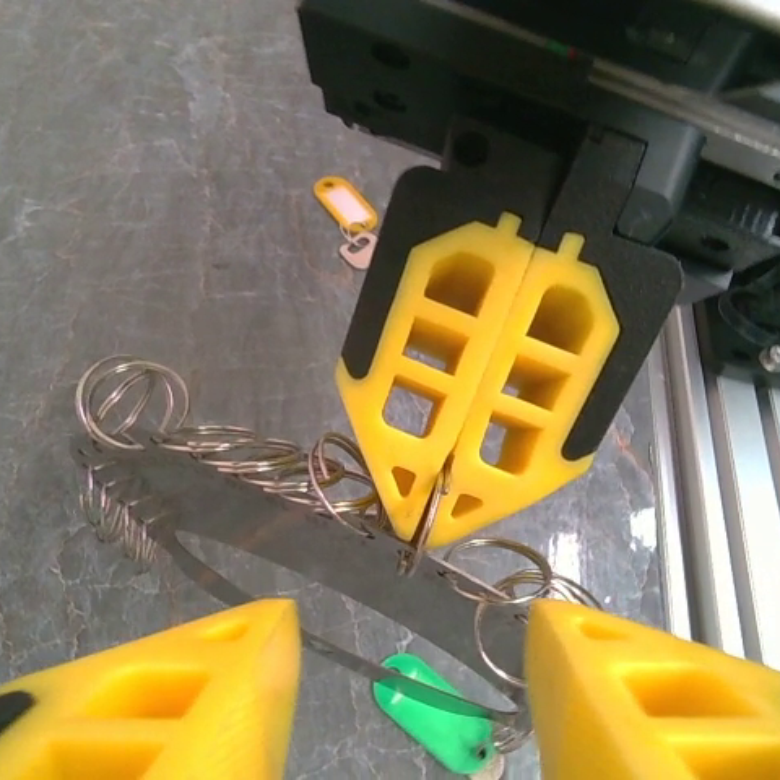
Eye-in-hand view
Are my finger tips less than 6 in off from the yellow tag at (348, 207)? no
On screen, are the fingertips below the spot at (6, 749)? no
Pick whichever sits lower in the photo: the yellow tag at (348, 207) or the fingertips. the fingertips
